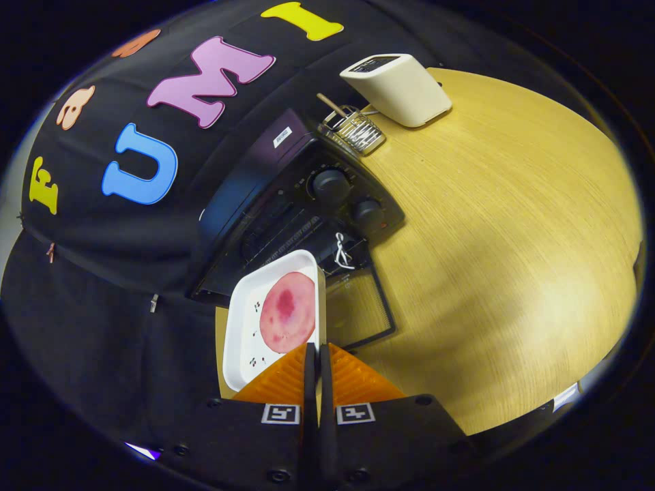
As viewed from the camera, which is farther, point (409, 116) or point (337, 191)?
point (409, 116)

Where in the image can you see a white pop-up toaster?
(401,88)

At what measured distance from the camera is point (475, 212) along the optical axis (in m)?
0.24

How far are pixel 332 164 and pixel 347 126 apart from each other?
0.950ft

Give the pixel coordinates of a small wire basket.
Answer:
(353, 131)

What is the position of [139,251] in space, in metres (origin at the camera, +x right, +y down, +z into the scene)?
(-0.813, 0.017, 0.716)

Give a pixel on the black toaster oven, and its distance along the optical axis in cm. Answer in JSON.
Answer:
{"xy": [261, 177], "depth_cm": 23.0}

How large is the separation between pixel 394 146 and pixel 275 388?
47.1 centimetres

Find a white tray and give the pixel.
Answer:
(248, 341)

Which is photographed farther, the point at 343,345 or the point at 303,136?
the point at 343,345

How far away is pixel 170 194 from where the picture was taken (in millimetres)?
688

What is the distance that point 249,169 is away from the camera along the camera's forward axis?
11.30 inches

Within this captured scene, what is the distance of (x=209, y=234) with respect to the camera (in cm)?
30.3

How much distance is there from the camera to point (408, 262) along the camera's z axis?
0.28 m

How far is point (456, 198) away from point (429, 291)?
5.86 inches

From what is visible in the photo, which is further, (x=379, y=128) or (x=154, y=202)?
(x=154, y=202)

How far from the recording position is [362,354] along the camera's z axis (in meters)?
0.27

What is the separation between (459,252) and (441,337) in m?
0.12

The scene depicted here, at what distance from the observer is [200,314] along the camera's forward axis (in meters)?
0.76

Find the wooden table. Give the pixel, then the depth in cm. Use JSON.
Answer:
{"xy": [492, 239], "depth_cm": 21.0}

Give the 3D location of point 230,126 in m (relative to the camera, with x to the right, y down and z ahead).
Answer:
(-0.317, -0.459, 0.592)

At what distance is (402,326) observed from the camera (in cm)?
25.0
